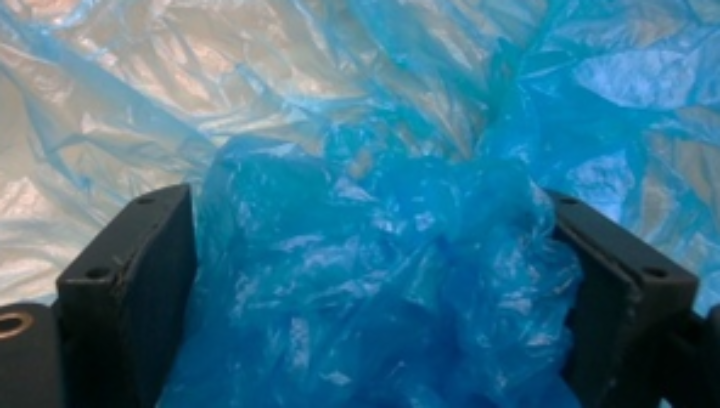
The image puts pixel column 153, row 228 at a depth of three inches.
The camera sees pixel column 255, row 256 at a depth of four inches.
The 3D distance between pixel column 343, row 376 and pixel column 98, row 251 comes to two inches.
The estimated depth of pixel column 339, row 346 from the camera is three inches.
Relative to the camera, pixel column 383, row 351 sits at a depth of three inches.
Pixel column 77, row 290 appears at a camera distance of three inches.
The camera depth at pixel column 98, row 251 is three inches.
